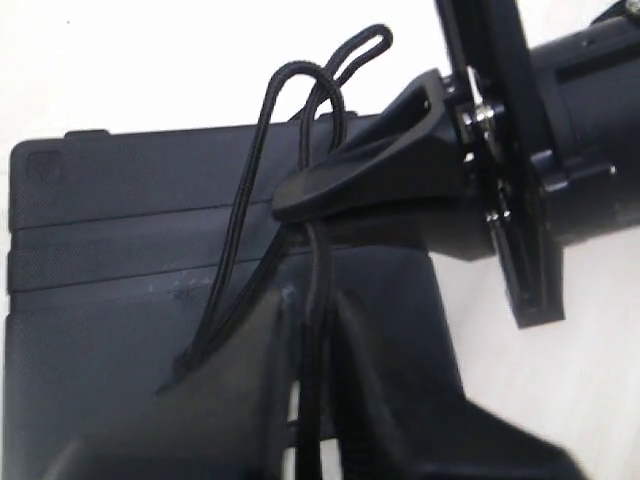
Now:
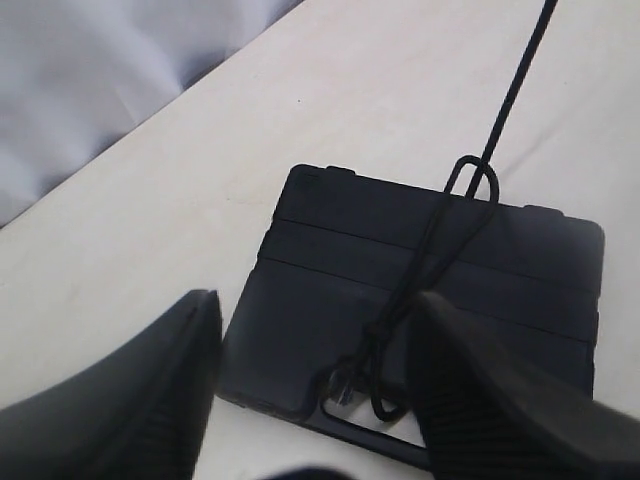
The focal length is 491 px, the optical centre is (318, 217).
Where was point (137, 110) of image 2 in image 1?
out of view
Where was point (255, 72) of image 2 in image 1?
out of view
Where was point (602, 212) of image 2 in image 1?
hidden
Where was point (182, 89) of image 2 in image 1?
out of view
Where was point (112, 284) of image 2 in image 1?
out of view
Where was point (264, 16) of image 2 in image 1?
out of view
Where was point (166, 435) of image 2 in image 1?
on the gripper
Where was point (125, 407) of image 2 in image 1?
on the gripper
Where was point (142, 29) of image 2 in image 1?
out of view
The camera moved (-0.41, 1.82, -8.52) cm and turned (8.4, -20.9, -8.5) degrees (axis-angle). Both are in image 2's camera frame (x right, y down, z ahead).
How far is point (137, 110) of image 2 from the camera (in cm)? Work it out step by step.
In image 1: out of view, so can't triangulate
Estimated depth ≈ 56.8 cm
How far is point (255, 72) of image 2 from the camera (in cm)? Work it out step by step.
In image 1: out of view, so can't triangulate
Estimated depth ≈ 59.9 cm
